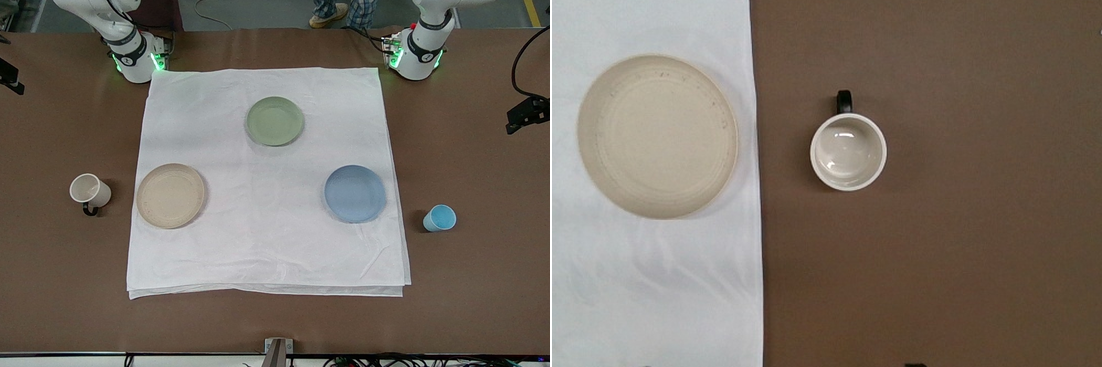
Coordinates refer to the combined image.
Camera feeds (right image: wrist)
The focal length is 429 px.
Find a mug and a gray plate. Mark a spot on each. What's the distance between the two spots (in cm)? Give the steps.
Mug: at (847, 153), depth ~ 60.5 cm
Gray plate: at (659, 137), depth ~ 61.1 cm
Gap in the image plane ~ 26.9 cm
Depth gap = 61.1 - 60.5 = 0.6 cm
Total distance = sqrt(gap in the image plane**2 + depth gap**2) = sqrt(26.9**2 + 0.6**2) = 26.9 cm
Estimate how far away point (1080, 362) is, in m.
0.668
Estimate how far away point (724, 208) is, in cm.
63.3
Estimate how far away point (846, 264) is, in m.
0.648
